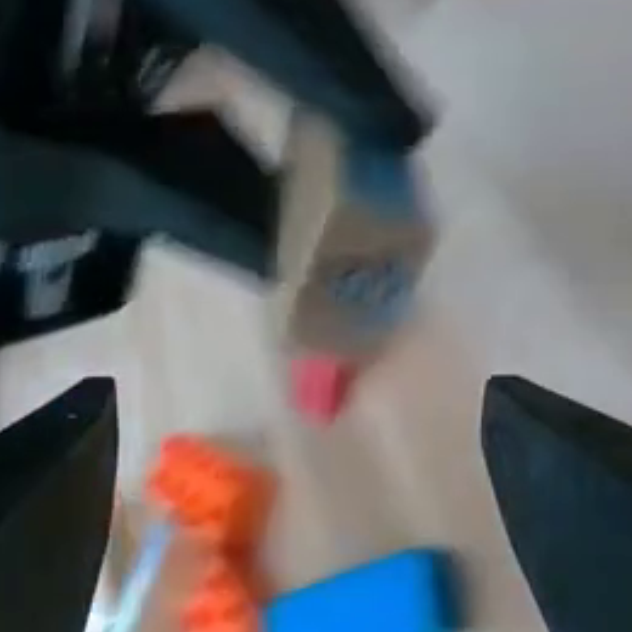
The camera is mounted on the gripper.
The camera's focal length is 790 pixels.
Taking x as the pixel column, increasing rightward, which object would argmax over x return: the blue block at (382,611) or the orange block at (210,487)? -> The blue block
A vertical line starts at the photo's centre and slides sideways. To reach a side edge without ever crossing the orange block at (210,487), which way should it slide, right or left? -> Right
